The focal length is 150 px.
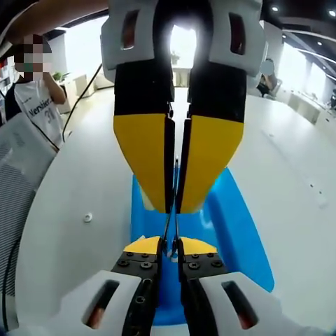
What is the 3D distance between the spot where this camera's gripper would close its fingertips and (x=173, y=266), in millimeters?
48

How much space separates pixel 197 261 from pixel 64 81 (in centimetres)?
426.0

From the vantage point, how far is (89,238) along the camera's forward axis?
16.1 cm

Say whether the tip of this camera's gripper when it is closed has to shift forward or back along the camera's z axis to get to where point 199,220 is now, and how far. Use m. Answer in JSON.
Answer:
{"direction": "forward", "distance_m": 0.060}

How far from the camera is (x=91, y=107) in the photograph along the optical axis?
2629 mm

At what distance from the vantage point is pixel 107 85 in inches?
145.70

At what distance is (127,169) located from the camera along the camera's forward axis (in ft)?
0.843

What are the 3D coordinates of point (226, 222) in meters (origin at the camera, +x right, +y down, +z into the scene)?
(0.075, 0.071, 0.172)

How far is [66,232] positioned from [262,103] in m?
0.900

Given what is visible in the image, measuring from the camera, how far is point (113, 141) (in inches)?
12.81

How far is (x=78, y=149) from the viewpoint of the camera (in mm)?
308

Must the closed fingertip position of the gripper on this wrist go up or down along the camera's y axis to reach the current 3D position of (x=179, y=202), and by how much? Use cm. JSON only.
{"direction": "up", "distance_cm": 4.8}

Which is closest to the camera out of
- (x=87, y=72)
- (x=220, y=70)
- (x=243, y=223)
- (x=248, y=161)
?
(x=220, y=70)

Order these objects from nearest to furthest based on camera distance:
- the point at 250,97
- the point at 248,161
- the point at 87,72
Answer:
the point at 248,161 < the point at 250,97 < the point at 87,72

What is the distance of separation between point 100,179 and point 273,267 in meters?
0.302

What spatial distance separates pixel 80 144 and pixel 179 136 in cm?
24.5

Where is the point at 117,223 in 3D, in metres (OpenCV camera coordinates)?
(-0.068, 0.074, 0.181)

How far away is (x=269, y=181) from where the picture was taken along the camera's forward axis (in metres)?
0.233

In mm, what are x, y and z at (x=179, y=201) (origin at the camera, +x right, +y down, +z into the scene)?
(5, 16, 68)

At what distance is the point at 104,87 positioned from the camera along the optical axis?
3.743 metres

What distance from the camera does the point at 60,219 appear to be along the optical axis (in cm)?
17.6

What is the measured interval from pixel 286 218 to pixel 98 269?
282 mm

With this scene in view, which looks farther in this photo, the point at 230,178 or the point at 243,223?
the point at 230,178

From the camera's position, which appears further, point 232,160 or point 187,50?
point 187,50

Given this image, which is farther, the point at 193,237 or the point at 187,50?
the point at 187,50

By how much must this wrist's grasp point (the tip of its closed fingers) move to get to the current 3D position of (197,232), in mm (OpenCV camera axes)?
(29, 16, 48)

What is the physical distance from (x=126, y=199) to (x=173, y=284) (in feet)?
0.445
